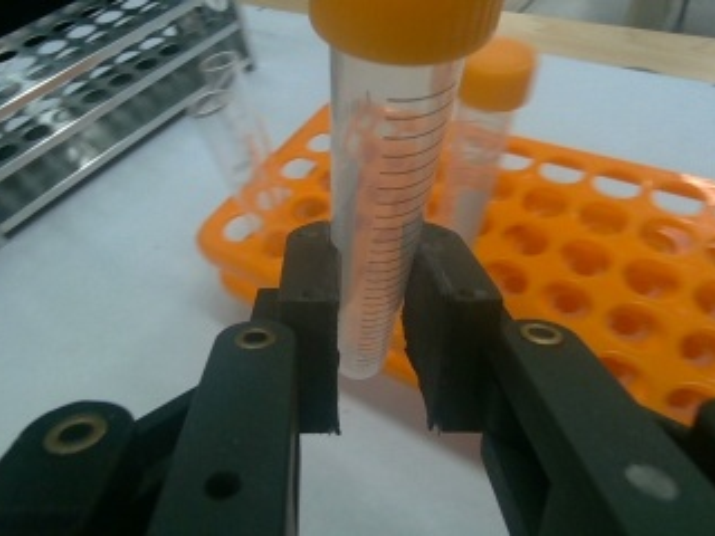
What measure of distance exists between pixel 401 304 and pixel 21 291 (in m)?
0.270

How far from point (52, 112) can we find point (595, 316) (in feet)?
1.085

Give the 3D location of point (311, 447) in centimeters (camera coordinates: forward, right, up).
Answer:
(19.9, -1.9, -7.4)

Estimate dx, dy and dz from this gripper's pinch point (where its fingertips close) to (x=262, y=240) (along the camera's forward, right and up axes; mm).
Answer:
(98, -45, 19)

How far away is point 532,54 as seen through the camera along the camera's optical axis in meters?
0.126

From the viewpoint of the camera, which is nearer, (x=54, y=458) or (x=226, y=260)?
(x=54, y=458)

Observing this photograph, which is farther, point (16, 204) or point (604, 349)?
point (16, 204)

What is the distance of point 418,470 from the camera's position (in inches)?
7.46

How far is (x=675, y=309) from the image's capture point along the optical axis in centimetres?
16.6

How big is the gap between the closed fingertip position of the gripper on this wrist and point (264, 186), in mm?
96

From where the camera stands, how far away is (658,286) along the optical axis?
0.575ft

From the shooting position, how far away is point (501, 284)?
0.185 meters

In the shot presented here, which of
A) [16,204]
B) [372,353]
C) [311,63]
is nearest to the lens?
[372,353]

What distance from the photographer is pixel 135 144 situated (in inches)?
14.10

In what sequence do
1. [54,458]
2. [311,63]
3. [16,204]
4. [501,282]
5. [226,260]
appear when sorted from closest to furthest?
[54,458], [501,282], [226,260], [16,204], [311,63]

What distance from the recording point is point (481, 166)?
14.6cm

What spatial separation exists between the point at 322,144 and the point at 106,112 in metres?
0.176

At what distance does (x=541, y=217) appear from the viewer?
201mm

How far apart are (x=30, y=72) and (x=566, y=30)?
419 mm

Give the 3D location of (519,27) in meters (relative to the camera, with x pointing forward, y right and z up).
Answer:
(0.441, 0.145, 0.216)

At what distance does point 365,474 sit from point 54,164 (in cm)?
28.1

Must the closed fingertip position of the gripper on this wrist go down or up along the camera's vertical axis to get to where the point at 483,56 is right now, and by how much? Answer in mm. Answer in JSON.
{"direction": "up", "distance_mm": 60}

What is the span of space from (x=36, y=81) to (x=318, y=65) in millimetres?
206

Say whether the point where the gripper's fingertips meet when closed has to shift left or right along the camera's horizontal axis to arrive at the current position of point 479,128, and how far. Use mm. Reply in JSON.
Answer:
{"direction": "right", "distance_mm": 30}

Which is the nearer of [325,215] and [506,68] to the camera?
[506,68]

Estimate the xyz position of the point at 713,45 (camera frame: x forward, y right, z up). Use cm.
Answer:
(38.6, 27.5, 17.2)

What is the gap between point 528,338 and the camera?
0.245ft
